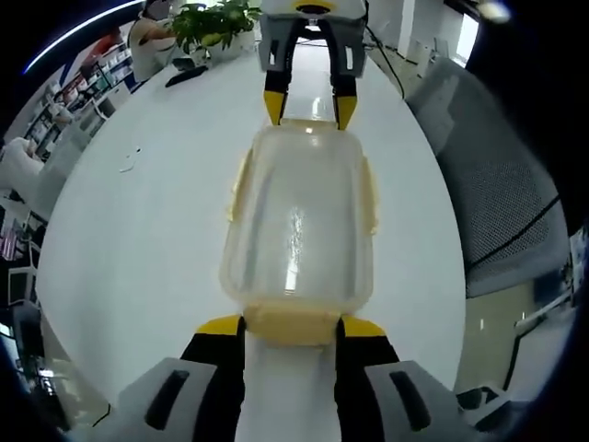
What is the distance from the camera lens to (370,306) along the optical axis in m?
0.168

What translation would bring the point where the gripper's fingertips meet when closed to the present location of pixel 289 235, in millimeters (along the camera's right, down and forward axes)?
(1, -44, 59)

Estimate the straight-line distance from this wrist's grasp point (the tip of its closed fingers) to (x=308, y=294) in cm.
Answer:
4.6

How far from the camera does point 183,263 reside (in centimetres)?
19.7

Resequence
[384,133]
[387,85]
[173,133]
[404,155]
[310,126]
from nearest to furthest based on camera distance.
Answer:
1. [310,126]
2. [404,155]
3. [384,133]
4. [173,133]
5. [387,85]

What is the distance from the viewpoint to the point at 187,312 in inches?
6.85

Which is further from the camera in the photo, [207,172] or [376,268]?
[207,172]

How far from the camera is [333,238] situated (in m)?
0.183

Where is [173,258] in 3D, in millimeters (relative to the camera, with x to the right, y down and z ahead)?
(-141, 36, 200)

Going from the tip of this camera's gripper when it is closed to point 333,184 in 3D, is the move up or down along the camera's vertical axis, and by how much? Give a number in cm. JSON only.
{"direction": "up", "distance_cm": 9.4}

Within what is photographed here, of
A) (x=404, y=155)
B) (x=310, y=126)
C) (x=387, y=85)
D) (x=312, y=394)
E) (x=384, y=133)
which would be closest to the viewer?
(x=312, y=394)

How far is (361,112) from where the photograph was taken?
29.4 cm

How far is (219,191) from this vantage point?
0.769ft

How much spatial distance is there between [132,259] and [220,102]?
0.351m

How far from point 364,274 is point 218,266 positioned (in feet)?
0.490

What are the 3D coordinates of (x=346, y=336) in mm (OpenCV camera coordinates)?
(27, 54, 83)

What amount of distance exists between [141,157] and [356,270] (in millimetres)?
428

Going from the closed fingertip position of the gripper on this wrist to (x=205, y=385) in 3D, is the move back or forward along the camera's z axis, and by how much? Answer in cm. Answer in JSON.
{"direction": "back", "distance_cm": 8.0}

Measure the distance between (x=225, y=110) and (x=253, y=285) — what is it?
0.339 meters

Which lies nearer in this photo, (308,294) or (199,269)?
(308,294)

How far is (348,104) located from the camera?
156 millimetres

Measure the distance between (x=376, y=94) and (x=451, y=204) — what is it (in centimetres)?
29.6

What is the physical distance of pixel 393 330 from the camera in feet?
0.512

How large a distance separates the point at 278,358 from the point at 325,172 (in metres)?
0.188

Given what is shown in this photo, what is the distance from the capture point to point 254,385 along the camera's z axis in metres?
0.142

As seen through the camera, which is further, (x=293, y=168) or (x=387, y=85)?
(x=387, y=85)

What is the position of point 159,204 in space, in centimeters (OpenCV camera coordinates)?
(-19.1, -3.3, 23.5)
